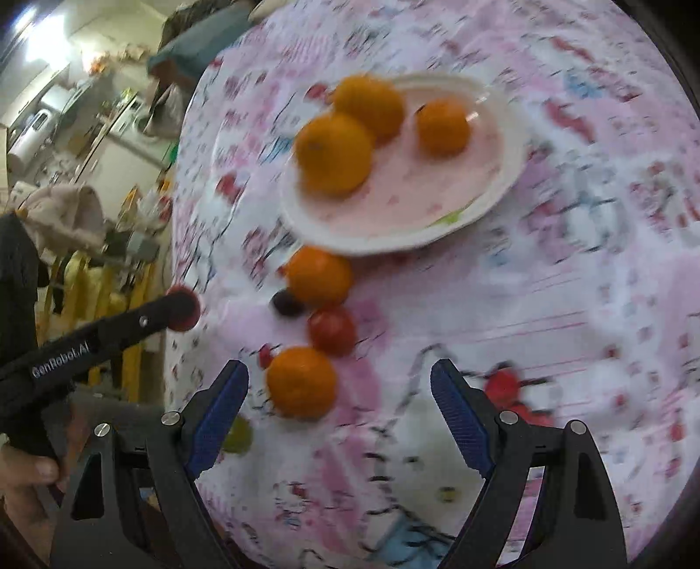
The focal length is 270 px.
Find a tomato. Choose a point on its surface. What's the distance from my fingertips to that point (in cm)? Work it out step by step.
Where the fingertips would meet: pixel (341, 365), depth ≈ 12.9 cm
Tomato: pixel (331, 327), depth ≈ 15.8 cm
Forward = object depth - fingertip depth = 15.8 - 12.9 = 2.9 cm
Right of the fingertips ≈ -0.5 cm
Down from the fingertips ≈ -1.6 cm
Straight-line distance = sqrt(forward^2 + right^2 + down^2) = sqrt(2.9^2 + (-0.5)^2 + (-1.6)^2) = 3.3 cm
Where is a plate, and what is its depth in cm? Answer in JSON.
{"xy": [438, 196], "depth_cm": 16.6}
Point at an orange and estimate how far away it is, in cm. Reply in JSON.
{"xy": [302, 380], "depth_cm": 14.5}
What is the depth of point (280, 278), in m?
0.21
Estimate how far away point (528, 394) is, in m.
0.10
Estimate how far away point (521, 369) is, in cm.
10.9
